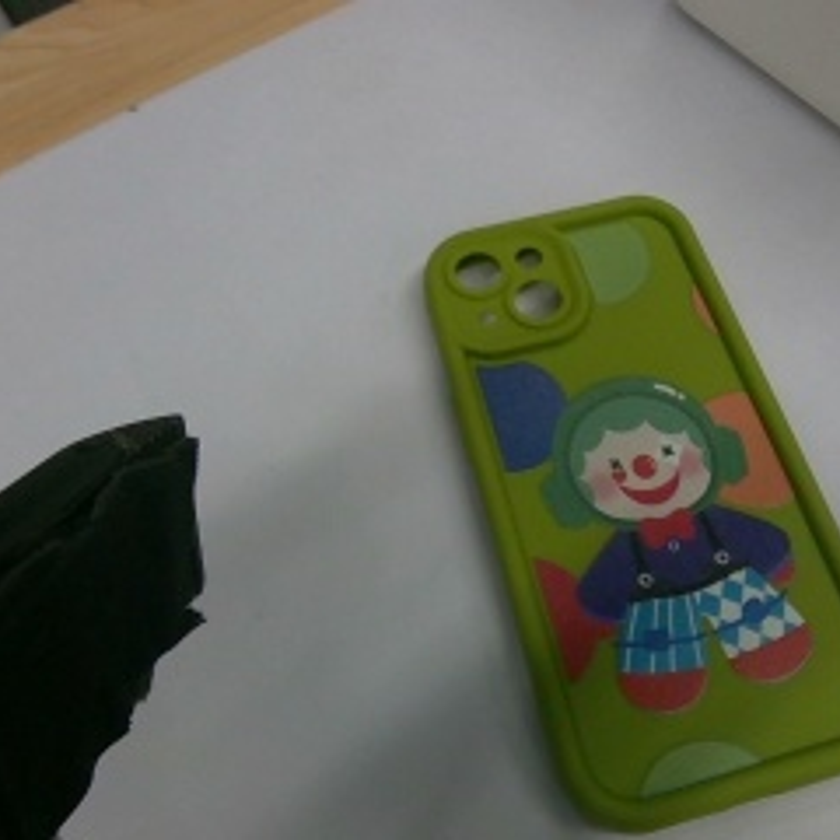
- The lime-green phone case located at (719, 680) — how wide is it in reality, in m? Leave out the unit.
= 0.073
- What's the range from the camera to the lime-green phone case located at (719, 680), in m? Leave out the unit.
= 0.159
